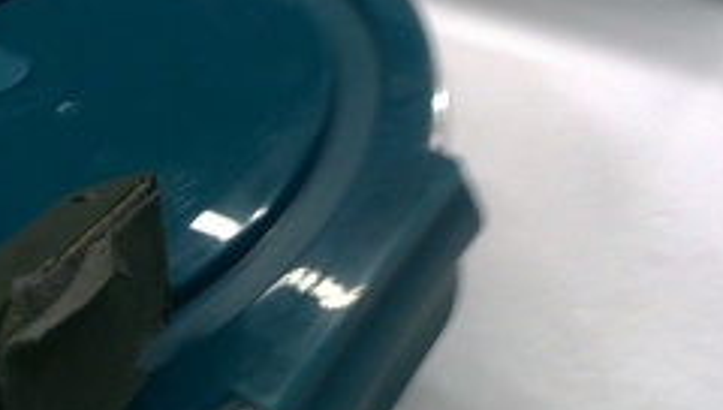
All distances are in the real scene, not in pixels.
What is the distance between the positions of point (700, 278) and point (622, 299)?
21 millimetres

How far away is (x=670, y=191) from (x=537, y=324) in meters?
0.055

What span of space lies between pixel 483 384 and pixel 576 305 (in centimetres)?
3.1

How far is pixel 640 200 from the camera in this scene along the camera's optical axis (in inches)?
6.98

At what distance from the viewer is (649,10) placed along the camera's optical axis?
21.9 centimetres

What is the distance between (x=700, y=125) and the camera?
188 millimetres

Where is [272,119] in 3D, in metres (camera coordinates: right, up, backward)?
(-0.016, 0.016, -0.124)

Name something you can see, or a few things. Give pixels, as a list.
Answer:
- teal lid (70,146)

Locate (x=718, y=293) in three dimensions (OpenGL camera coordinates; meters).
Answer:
(0.089, -0.022, -0.158)

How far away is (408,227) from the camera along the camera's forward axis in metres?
0.114

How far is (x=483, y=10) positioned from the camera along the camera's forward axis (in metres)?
0.237

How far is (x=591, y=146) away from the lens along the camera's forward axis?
0.192 meters

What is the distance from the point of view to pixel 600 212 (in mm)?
178

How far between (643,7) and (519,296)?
122 millimetres

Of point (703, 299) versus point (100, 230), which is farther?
point (703, 299)

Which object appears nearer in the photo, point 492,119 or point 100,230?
point 100,230

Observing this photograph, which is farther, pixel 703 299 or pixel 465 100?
pixel 465 100

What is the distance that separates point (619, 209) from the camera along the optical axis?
177mm
